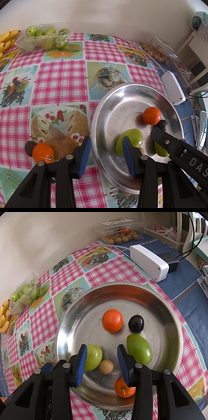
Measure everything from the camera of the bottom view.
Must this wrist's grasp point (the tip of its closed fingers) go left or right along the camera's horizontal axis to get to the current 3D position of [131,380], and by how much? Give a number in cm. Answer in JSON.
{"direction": "right", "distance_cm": 2.4}

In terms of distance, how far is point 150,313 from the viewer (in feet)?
0.58

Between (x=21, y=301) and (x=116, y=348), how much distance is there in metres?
0.37

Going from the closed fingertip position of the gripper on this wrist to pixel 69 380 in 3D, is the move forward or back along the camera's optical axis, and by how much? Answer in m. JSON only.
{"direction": "back", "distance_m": 0.067}

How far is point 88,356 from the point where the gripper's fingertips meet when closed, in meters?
0.04

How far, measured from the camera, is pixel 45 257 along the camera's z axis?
32.0 cm

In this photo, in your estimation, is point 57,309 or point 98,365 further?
point 57,309

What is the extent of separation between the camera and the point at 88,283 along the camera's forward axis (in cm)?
25.4

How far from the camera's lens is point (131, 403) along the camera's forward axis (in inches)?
4.12

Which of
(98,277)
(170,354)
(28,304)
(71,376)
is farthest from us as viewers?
(28,304)

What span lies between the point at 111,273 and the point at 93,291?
0.09m

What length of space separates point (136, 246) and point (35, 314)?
0.38 metres

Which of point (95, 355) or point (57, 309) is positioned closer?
point (95, 355)

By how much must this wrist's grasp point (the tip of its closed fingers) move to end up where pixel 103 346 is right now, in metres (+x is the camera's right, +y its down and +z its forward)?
(0.001, 0.014, 0.059)

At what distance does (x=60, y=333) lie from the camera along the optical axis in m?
0.19

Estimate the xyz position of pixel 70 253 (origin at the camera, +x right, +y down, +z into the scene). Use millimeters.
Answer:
(-146, -286, 360)

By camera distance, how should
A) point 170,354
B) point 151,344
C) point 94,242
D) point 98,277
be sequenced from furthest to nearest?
point 94,242, point 98,277, point 151,344, point 170,354

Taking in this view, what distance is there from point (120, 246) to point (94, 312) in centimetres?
23.3

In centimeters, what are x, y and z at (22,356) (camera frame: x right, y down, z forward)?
(-30.2, 14.3, 24.3)

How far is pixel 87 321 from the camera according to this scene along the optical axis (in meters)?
0.21

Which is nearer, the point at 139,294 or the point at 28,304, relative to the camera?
the point at 139,294

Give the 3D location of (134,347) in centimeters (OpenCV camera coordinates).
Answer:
(4.7, 4.8, 14.1)

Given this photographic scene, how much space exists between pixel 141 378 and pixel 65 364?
0.216 feet

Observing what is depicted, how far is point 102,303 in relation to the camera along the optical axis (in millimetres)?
213

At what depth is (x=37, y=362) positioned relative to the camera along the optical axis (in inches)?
8.48

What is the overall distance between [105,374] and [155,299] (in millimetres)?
168

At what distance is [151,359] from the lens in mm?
132
